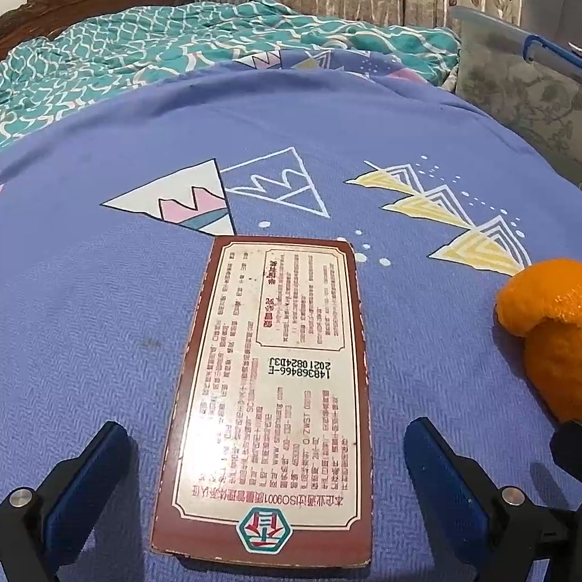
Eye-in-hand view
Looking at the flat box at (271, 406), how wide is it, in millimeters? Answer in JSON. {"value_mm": 57}
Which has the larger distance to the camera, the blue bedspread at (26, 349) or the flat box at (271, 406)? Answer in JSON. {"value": "blue bedspread"}
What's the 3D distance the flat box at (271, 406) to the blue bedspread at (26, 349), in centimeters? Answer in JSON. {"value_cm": 13.0}
